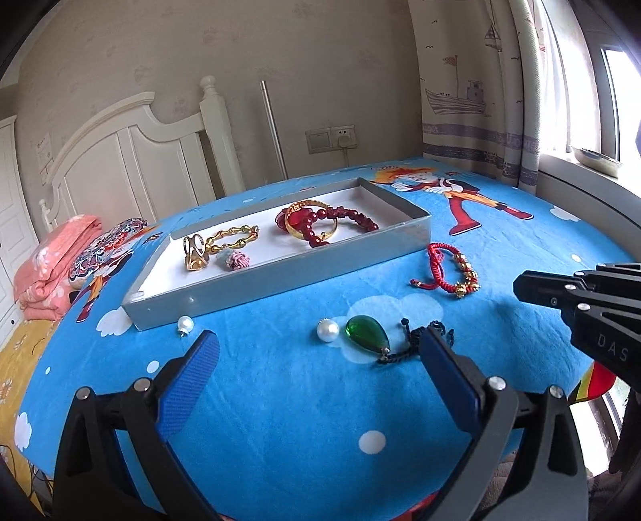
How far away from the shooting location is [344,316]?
16.5cm

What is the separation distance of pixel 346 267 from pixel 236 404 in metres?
0.132

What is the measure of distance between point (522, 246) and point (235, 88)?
0.938 metres

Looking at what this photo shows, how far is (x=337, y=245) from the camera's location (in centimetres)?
18.6

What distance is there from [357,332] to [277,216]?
0.197 m

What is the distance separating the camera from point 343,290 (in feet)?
0.618

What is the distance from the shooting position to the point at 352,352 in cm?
13.9

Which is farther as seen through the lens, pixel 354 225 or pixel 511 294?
pixel 354 225

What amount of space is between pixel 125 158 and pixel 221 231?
0.902 m

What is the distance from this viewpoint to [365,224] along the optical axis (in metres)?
0.251

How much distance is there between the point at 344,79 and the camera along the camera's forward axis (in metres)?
0.681

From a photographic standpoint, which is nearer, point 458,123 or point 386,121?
point 458,123

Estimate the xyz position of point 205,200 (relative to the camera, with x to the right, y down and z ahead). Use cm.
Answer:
(-44.1, -24.3, 86.2)

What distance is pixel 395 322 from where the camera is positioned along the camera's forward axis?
0.151m

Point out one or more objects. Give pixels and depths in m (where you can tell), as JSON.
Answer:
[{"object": "curtain", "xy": [480, 100], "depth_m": 0.420}, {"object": "red bead bracelet", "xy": [340, 220]}, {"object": "green pendant", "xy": [366, 332], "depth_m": 0.141}, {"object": "red cord bracelet", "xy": [450, 268]}, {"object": "gold ring", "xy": [195, 252]}, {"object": "white headboard", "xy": [140, 160], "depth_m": 0.753}]

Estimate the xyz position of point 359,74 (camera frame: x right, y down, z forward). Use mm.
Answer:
(139, -661, 669)

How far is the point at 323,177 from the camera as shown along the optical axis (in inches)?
20.37

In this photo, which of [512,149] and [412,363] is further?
[512,149]
